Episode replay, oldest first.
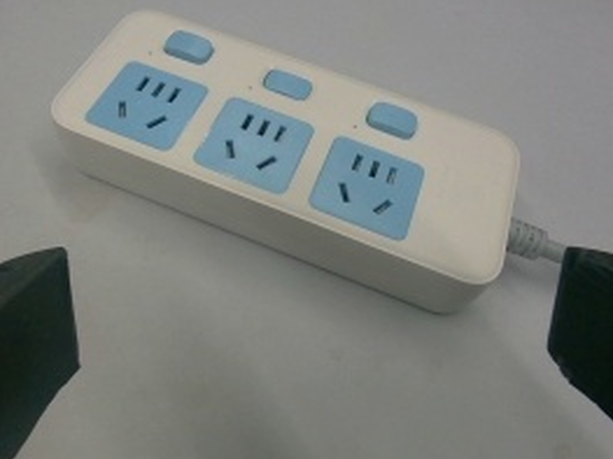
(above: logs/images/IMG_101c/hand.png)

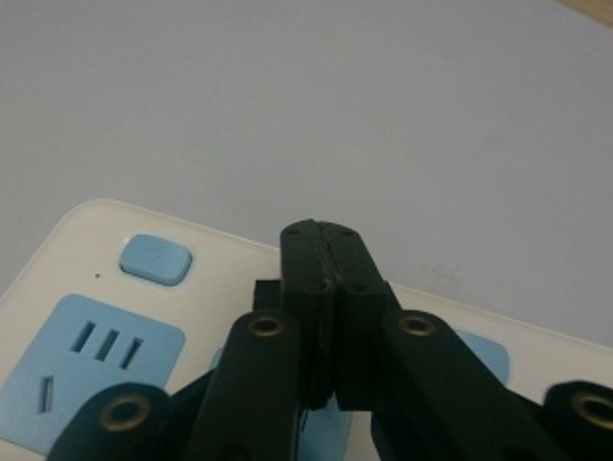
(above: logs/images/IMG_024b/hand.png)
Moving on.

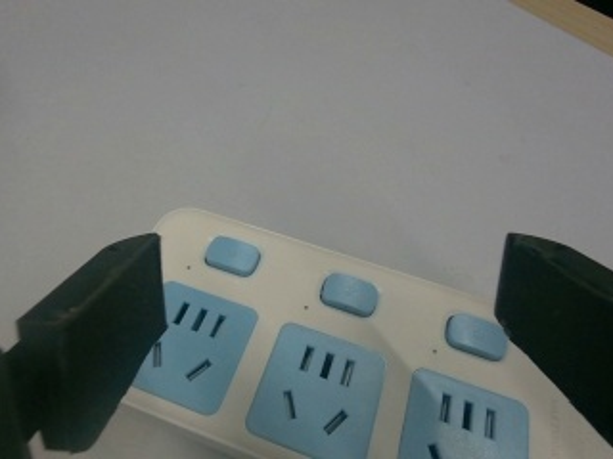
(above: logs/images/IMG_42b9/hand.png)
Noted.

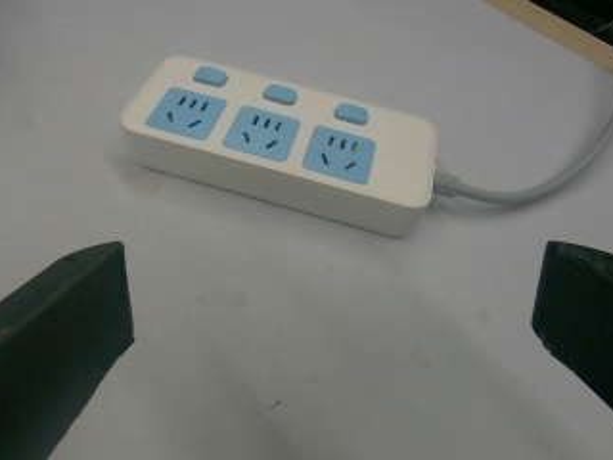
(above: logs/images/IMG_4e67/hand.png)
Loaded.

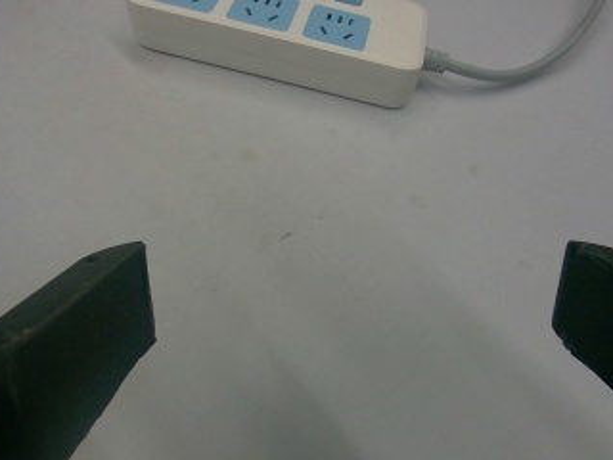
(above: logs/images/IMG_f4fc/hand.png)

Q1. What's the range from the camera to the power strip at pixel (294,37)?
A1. Roughly 22.0 centimetres.

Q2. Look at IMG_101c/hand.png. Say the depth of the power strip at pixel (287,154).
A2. 17.6 centimetres or so.

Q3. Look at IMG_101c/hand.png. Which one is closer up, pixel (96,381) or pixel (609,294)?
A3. Pixel (609,294), by the look of it.

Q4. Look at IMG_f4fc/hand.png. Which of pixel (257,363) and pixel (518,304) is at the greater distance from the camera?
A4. Probably pixel (518,304).

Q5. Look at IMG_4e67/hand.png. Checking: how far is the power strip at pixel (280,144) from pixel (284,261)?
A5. About 6.0 centimetres, straight-line.

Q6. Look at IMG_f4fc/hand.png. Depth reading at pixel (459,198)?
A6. Roughly 21.3 centimetres.

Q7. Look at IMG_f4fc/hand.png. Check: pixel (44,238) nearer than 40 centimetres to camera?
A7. yes

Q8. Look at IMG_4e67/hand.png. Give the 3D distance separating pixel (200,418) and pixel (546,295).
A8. My estimate is 13.5 centimetres.

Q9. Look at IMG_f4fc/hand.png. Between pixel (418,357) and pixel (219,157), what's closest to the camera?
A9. Going with pixel (418,357).

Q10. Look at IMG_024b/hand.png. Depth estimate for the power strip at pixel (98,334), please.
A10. The power strip at pixel (98,334) sits about 9.9 centimetres away.

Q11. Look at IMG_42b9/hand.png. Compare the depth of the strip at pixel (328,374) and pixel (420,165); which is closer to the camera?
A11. Pretty sure it's the strip at pixel (328,374).

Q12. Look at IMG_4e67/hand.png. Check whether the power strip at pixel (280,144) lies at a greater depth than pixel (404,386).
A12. yes

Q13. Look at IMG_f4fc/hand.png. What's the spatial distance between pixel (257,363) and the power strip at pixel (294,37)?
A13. 16.5 centimetres or so.

